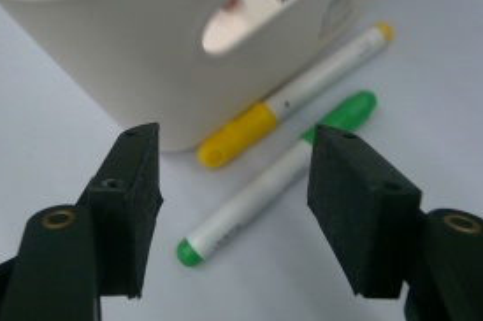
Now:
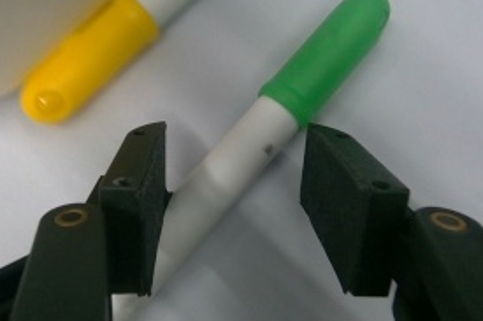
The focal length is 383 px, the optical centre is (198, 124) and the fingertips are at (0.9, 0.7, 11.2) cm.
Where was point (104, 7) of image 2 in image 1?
[248, 109]
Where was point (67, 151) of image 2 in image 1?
[216, 185]
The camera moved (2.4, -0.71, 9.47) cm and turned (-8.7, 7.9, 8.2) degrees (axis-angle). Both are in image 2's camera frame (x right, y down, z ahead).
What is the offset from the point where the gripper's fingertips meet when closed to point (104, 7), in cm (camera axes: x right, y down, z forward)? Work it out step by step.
Match in image 1: (248, 109)
Lens distortion: small
Without the rotation = (248, 109) rotated by (8.7, -7.9, -8.2) degrees = (189, 47)
Shift in x = 189 - 104 = 85 px
Pixels from centre = 189 - 198 = -9 px
Depth = (focal length * move right - pixels from centre * move ahead) / shift = (383 * 2.4 - (-9) * 9.47) / 85 = (919.2 - (-85.23)) / 85 = 1004.43 / 85 = 11.8 cm
Right of the camera = (x - centre x) * depth / focal length = (104 - 198) * 11.8 / 383 = -2.9 cm
Down from the camera = (y - centre y) * depth / focal length = (7 - 124) * 11.8 / 383 = -3.6 cm
Offset = (right, down, depth) - fingertips = (-2.9, -3.6, 11.8) - (0.9, 0.7, 11.2) = (-3.8, -4.3, 0.6) cm
Between the fingers? no
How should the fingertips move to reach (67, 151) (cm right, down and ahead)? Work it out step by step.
Match in image 1: (216, 185)
Lens distortion: small
Without the rotation = (216, 185) rotated by (8.7, -7.9, -8.2) degrees = (168, 127)
Shift in x = 168 - 67 = 101 px
Pixels from centre = 168 - 198 = -30 px
Depth = (focal length * move right - pixels from centre * move ahead) / shift = (383 * 2.4 - (-30) * 9.47) / 101 = (919.2 - (-284.1)) / 101 = 1203.3 / 101 = 11.9 cm
Right of the camera = (x - centre x) * depth / focal length = (67 - 198) * 11.9 / 383 = -4.1 cm
Down from the camera = (y - centre y) * depth / focal length = (151 - 124) * 11.9 / 383 = 0.8 cm
Offset = (right, down, depth) - fingertips = (-4.1, 0.8, 11.9) - (0.9, 0.7, 11.2) = (-5.0, 0.1, 0.7) cm
Between the fingers? maybe
